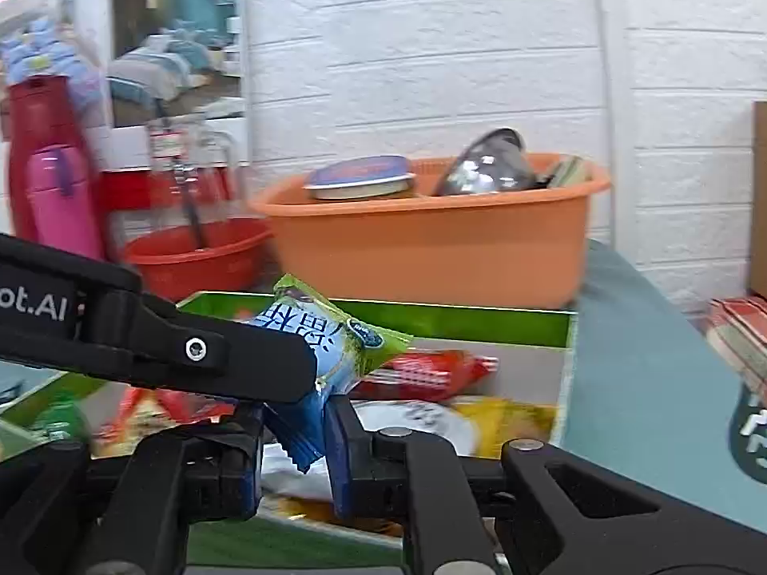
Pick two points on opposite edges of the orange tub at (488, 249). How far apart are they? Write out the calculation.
Physical size ≈ 27.2 cm
Opposite edges: (268, 225), (585, 236)
Size in pixels = √((585 − 268)² + (236 − 225)²) = 317 px
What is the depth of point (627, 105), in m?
0.619
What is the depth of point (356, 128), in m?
0.707
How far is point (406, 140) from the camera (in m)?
0.699
